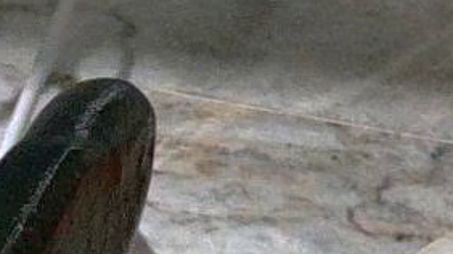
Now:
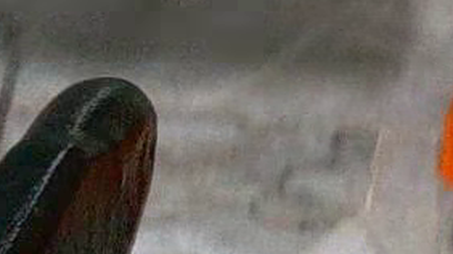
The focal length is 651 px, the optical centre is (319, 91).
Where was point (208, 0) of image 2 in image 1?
[316, 12]
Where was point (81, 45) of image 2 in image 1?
[192, 48]
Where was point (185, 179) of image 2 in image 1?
[284, 183]
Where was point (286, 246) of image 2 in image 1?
out of view
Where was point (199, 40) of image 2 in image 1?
[306, 50]
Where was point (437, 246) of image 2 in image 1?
out of view
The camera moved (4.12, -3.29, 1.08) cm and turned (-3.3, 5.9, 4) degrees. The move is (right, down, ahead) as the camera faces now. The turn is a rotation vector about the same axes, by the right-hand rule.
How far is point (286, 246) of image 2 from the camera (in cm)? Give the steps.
Match in image 1: out of view, so can't triangulate
Estimated depth: about 69.5 cm
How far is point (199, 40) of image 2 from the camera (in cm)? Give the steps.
Match in image 1: (306, 50)
Lens distortion: small
Corrected for the turn = (306, 50) rotated by (3.3, -5.9, -4) degrees = (234, 15)
Shift in x = 234 - 199 = 35 px
Pixels from centre = 234 - 319 = -85 px
Depth = (focal length * move right - pixels from centre * move ahead) / shift = (651 * 4.12 - (-85) * 1.08) / 35 = (2682.12 - (-91.8)) / 35 = 2773.92 / 35 = 79.3 cm
